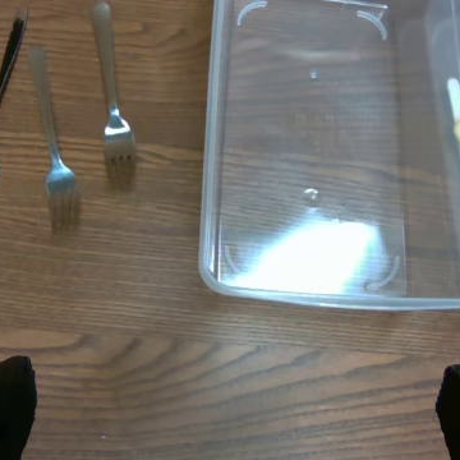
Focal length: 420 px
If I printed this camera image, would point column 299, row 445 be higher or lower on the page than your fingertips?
In the camera image, point column 299, row 445 appears lower than the fingertips.
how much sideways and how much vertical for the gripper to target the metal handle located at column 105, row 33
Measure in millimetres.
You point straight at the metal handle located at column 105, row 33 after moving 123 millimetres to the left and 68 millimetres up.
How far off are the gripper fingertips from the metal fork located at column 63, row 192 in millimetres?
The metal fork located at column 63, row 192 lies roughly 287 millimetres from the fingertips.
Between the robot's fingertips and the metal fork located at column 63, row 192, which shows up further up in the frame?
In the frame, the metal fork located at column 63, row 192 appears further up.
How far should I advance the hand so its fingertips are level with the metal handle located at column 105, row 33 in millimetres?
The forward offset of the metal handle located at column 105, row 33 from the gripper's fingertips along the gripper's axis is 347 millimetres.
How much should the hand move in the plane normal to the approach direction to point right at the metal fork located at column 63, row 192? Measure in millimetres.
The in-plane displacement from the gripper axis to the metal fork located at column 63, row 192 amounts to 143 millimetres to the left and 48 millimetres down.
